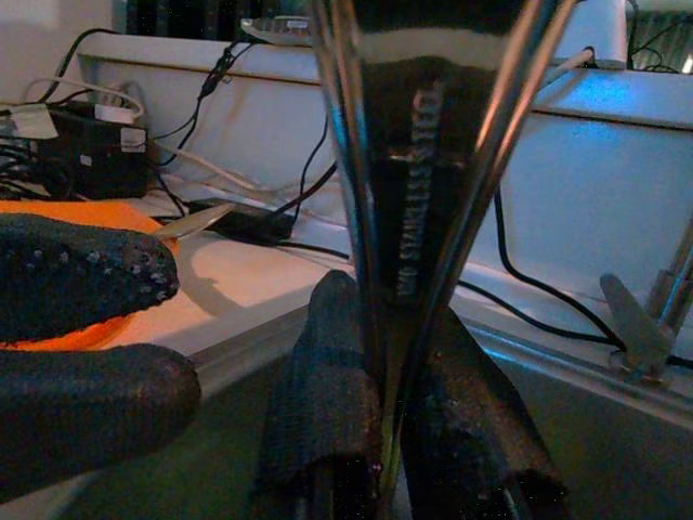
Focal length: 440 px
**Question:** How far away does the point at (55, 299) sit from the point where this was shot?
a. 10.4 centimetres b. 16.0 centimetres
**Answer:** a

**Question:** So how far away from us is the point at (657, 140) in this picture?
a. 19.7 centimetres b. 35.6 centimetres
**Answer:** b

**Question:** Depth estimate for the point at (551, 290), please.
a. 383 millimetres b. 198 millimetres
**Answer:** a

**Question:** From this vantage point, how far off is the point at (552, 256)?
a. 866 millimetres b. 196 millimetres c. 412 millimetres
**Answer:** c

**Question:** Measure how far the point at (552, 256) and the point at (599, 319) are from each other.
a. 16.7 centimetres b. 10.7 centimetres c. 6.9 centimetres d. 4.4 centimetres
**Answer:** c

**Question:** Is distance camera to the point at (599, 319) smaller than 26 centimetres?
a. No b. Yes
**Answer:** a

